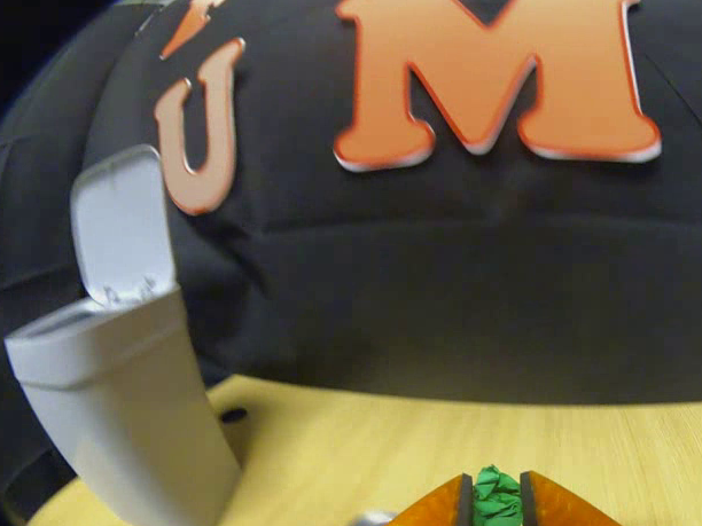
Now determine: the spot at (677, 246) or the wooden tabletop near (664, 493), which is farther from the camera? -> For the spot at (677, 246) versus the wooden tabletop near (664, 493), the deeper object is the spot at (677, 246).
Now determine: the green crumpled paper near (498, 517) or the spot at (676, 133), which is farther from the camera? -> For the green crumpled paper near (498, 517) versus the spot at (676, 133), the deeper object is the spot at (676, 133).
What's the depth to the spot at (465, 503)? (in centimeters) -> From the lens, the spot at (465, 503) is about 9.9 cm away.
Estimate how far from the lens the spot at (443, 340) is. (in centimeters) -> Along the camera's viewing axis, the spot at (443, 340) is 50.0 cm out.
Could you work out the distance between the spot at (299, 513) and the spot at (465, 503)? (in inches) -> The distance separating the spot at (299, 513) and the spot at (465, 503) is roughly 13.9 in.
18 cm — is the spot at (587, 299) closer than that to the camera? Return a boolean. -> false
